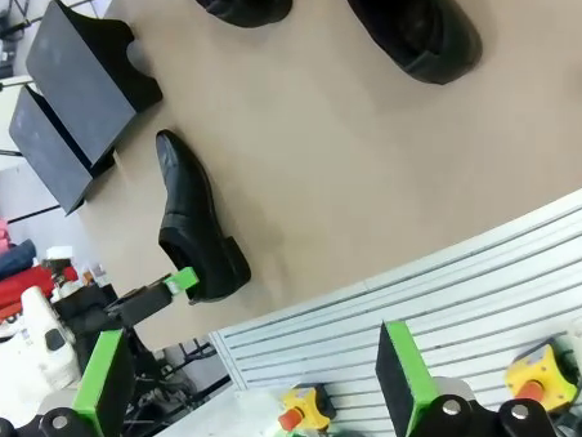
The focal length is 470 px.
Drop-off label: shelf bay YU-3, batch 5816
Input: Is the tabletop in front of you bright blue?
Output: No, the tabletop is tan.
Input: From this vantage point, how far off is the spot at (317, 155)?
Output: about 54.6 cm
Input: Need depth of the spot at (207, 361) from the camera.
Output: about 275.0 cm
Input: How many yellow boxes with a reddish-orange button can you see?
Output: Two yellow boxes.
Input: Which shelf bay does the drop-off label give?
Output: The label gives shelf bay YU-3.
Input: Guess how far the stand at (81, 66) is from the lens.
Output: about 66.7 cm
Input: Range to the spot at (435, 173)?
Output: about 45.6 cm
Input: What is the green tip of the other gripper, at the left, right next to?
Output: It is right next to the opening of a black shoe.
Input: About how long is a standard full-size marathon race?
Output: A marathon is about 42.2 kilometres long.
